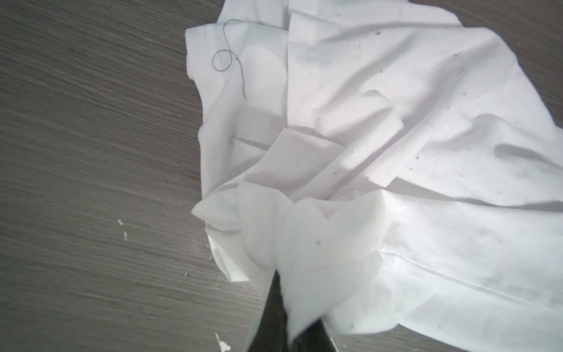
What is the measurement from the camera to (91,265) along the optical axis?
15.6 cm

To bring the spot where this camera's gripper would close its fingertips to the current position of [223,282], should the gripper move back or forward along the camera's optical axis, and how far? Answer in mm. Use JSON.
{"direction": "forward", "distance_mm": 75}

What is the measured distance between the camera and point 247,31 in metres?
0.156

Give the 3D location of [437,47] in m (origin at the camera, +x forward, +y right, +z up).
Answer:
(0.169, 0.130, 0.098)

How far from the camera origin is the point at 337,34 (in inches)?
6.42

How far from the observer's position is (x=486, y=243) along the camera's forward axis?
176 mm

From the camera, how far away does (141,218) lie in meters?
0.159

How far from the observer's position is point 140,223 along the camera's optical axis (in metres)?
0.159

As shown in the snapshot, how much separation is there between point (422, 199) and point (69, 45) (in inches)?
11.89

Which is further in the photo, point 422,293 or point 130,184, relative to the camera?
point 422,293

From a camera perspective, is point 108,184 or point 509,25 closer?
point 108,184

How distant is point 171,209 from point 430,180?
221 millimetres

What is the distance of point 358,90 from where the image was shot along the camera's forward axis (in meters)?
0.160

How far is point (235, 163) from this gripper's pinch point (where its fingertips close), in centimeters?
9.8

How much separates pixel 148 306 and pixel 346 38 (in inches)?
10.35

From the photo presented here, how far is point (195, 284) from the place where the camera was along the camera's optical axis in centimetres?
16.6

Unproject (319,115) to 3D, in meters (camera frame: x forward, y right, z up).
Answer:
(0.162, 0.027, 0.042)

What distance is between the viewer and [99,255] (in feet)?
0.513

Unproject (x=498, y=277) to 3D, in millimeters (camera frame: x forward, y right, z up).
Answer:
(181, 195, -93)

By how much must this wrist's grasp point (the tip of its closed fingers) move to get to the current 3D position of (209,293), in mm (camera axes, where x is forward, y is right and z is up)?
(74, -65, -48)

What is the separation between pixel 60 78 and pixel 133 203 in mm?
102

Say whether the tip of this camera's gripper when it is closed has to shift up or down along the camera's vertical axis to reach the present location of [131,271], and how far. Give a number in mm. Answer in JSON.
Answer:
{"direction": "down", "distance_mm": 26}

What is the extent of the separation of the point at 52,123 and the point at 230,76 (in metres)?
0.138

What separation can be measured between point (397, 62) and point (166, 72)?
189mm
